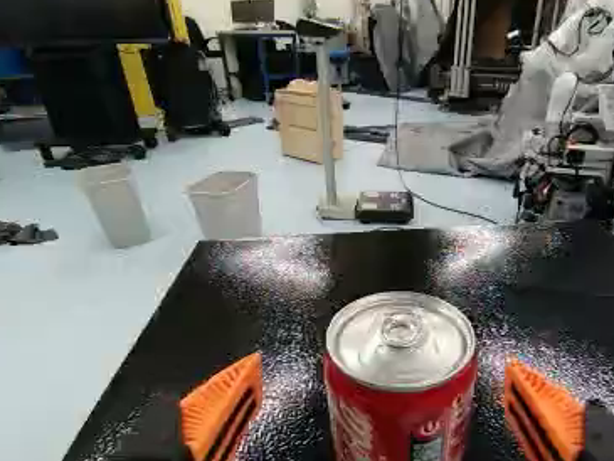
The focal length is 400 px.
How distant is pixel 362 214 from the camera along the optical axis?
243.8 centimetres

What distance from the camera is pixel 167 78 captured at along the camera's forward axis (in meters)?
4.661

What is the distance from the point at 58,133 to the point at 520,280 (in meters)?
4.547

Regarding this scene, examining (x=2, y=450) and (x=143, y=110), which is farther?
(x=143, y=110)

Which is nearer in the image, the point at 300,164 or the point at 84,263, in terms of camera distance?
the point at 84,263

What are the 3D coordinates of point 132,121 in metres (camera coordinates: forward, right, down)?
(4.229, -1.554, -0.957)

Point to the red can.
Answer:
(402, 419)

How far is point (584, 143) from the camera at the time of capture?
189.9 centimetres

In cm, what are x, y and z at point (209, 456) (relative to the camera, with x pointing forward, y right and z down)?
(13.4, -3.3, 7.6)

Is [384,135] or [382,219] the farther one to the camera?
[384,135]

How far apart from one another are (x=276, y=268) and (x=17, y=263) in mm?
2386

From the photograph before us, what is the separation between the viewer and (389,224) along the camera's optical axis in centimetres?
239.4

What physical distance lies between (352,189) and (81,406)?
213.6 centimetres

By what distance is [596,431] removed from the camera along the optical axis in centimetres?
10.4

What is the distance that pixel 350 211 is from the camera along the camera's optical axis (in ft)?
8.228

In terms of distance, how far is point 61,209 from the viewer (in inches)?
121.15

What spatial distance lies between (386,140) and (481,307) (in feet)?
13.746

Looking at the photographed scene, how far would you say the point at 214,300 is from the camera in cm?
38.4
